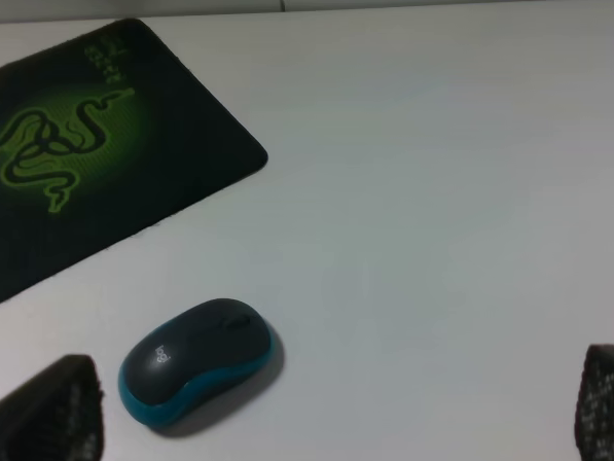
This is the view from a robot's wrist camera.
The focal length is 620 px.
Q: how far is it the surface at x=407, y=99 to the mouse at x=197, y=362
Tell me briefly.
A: 312 millimeters
